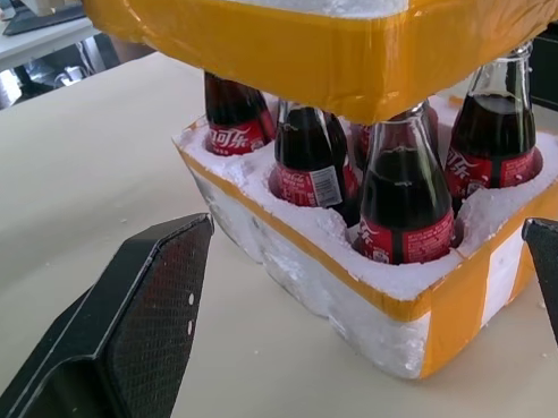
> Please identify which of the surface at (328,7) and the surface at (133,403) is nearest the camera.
the surface at (133,403)
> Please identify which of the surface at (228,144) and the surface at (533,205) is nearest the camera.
the surface at (533,205)
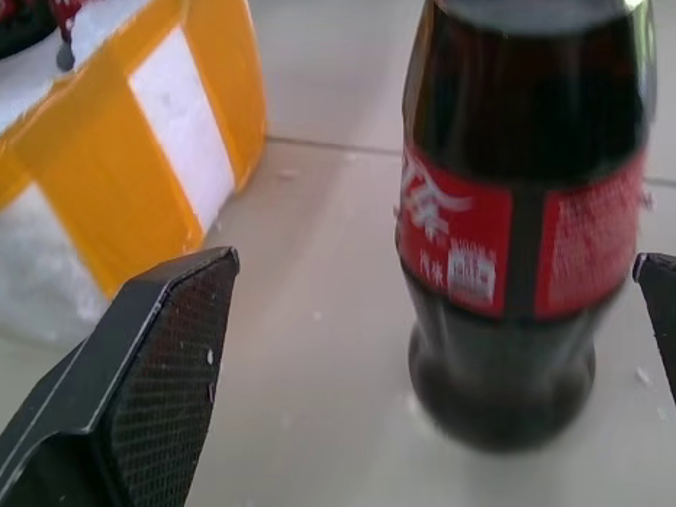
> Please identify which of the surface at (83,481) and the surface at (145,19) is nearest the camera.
the surface at (83,481)
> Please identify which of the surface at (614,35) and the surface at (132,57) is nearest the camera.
the surface at (614,35)
